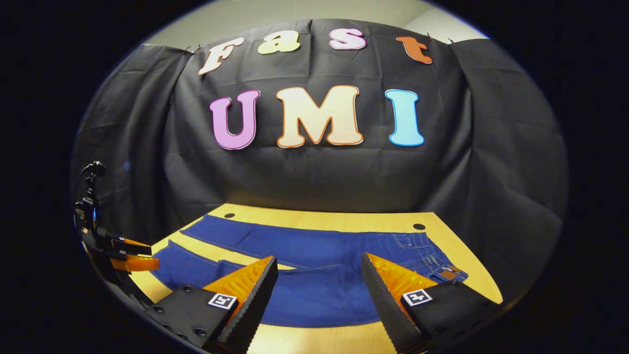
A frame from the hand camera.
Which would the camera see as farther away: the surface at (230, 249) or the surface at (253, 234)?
surface at (253, 234)

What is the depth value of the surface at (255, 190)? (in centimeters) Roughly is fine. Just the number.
83

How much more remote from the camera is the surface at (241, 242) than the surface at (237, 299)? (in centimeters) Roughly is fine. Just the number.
45

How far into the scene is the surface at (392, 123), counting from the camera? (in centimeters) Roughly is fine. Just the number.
70

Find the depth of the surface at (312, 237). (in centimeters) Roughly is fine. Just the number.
56

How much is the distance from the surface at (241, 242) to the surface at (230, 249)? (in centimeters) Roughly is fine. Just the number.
5

